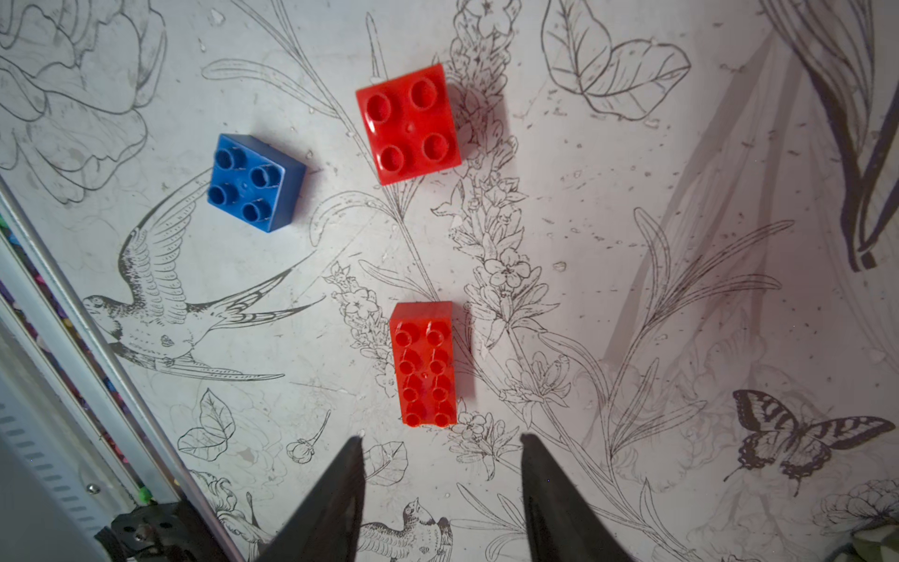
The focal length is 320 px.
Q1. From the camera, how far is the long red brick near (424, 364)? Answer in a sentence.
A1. The scene depth at the long red brick near (424, 364) is 16.8 cm.

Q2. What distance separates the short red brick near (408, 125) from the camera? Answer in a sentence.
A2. The distance between the camera and the short red brick near (408, 125) comes out to 11.4 cm.

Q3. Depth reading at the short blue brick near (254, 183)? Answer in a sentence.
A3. Seen from the camera, the short blue brick near (254, 183) lies at a depth of 13.9 cm.

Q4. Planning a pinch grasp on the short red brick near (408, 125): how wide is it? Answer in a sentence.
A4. The span of the short red brick near (408, 125) from edge to edge is 3.1 cm.

